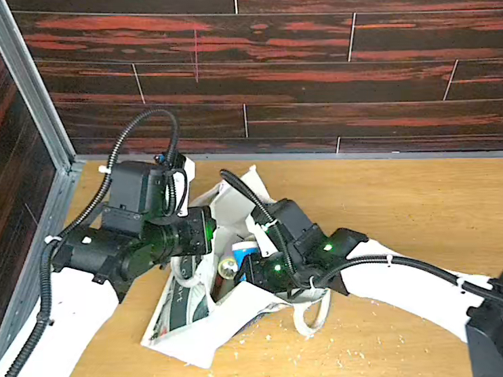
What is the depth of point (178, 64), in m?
1.033
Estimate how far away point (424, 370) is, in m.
0.895
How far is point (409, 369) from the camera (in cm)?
89.6
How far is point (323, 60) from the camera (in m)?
1.009
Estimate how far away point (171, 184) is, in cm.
62.0
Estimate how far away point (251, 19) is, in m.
0.948
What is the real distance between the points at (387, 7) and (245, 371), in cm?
71.8
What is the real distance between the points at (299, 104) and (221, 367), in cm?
57.9
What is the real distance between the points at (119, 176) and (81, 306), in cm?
15.5
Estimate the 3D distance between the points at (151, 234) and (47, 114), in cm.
67.5
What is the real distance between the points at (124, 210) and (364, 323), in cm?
55.5
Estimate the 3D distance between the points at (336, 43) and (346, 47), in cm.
2.3
